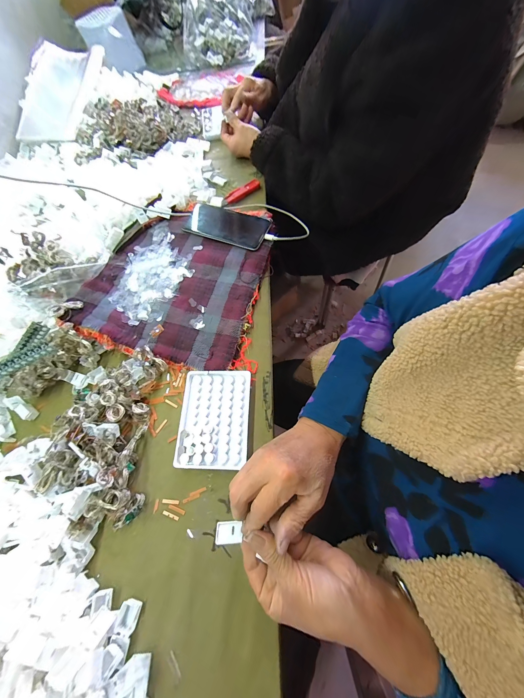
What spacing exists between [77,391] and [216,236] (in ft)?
1.139

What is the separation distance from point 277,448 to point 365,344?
16.9 centimetres

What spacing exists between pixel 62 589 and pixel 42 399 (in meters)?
0.256

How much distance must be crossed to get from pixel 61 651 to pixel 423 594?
13.22 inches

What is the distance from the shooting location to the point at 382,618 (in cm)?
22.2

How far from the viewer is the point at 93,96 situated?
2.398 feet

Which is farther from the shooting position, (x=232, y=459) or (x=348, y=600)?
(x=232, y=459)

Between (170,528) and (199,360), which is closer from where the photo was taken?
(170,528)

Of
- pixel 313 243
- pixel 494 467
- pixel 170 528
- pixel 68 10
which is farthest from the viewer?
pixel 68 10

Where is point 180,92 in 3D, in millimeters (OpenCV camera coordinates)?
(-244, -775, 778)

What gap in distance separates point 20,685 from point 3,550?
0.121m

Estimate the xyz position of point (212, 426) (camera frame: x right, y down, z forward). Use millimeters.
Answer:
(-67, 105, 347)

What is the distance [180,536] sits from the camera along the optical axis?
0.307 meters

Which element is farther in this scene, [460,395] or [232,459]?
[232,459]

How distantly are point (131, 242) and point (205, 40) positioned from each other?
0.853 metres

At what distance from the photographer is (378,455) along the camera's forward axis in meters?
0.286

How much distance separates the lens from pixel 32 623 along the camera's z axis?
0.255m

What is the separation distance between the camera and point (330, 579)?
228 millimetres

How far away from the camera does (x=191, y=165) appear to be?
56.4 centimetres

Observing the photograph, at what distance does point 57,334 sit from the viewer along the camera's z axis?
16.25 inches

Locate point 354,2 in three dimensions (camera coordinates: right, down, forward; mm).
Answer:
(132, -492, 366)

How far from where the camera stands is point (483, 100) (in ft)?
1.441

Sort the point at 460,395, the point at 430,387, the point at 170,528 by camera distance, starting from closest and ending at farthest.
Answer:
the point at 460,395 < the point at 430,387 < the point at 170,528
